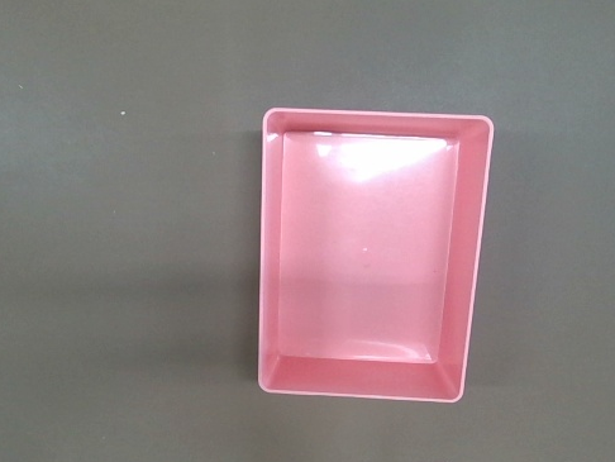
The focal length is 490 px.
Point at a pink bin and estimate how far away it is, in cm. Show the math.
Location: (375, 195)
Edges: (367, 396), (378, 113)
Apparent span = √((378 − 367)² + (396 − 113)²) = 283 px
True span ≈ 32.3 cm
Depth = focal length × true span ÷ apparent span = 490 × 32.3 ÷ 283 = 55.9 cm
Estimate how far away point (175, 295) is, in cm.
66.3
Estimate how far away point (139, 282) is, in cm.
66.1
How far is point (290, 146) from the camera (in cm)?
61.2
